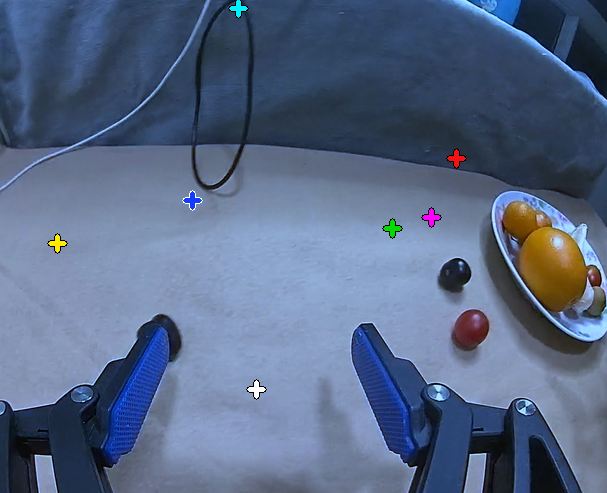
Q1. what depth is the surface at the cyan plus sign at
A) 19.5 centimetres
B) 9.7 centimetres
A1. A) 19.5 centimetres

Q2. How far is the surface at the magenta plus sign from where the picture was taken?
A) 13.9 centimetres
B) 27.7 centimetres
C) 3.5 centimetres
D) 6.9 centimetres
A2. B) 27.7 centimetres

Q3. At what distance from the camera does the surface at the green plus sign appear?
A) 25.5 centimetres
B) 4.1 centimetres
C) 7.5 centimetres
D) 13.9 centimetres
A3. A) 25.5 centimetres

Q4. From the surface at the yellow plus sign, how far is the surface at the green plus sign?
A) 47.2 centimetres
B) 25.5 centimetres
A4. B) 25.5 centimetres

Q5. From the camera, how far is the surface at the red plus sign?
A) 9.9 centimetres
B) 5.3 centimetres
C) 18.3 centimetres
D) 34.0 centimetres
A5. D) 34.0 centimetres

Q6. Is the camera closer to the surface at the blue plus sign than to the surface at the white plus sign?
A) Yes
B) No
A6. B) No

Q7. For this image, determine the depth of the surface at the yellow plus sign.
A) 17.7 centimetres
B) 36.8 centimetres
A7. A) 17.7 centimetres

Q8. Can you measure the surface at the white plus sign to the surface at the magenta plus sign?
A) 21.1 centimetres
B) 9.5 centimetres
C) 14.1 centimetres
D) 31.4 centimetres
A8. A) 21.1 centimetres

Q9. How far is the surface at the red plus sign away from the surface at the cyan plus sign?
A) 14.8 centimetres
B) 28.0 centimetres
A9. B) 28.0 centimetres

